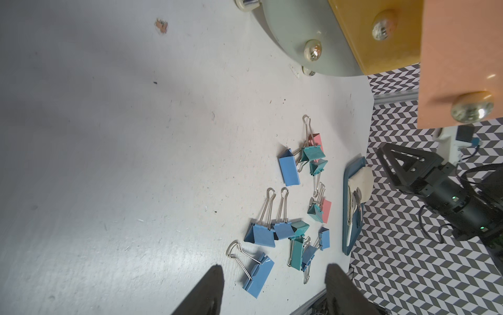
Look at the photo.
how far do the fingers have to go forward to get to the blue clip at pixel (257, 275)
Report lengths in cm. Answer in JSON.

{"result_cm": 10.2}

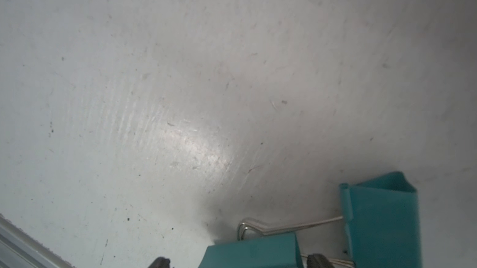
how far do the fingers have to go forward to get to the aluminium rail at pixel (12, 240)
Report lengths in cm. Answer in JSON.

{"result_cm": 5.0}

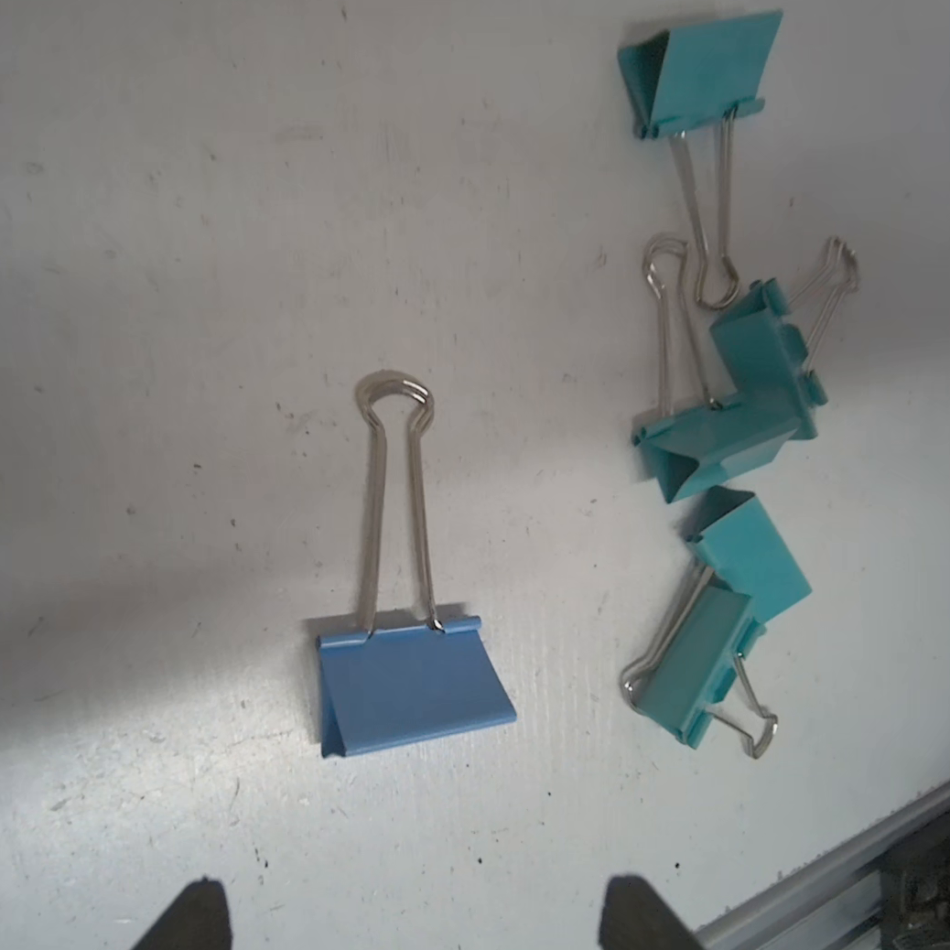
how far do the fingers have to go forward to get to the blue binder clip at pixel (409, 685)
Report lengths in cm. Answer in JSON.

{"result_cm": 7.6}

